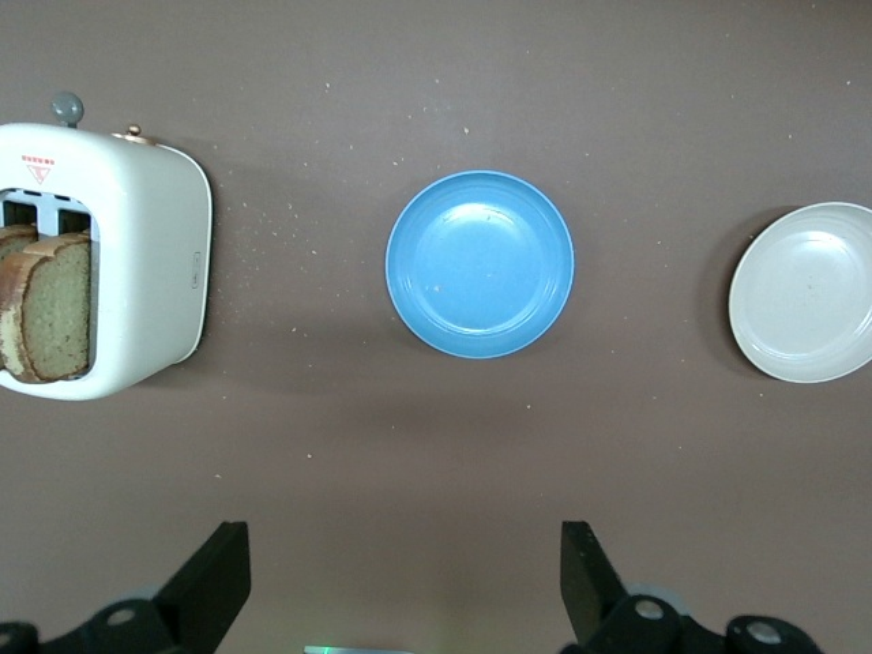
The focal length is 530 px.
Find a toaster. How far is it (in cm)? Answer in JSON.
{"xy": [128, 190], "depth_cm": 41.3}
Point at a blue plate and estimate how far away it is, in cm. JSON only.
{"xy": [480, 265], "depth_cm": 57.4}
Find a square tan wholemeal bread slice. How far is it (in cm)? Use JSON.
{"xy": [17, 237], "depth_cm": 39.8}
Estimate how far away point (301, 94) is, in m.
0.539
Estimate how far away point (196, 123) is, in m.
0.544
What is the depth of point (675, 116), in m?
0.549
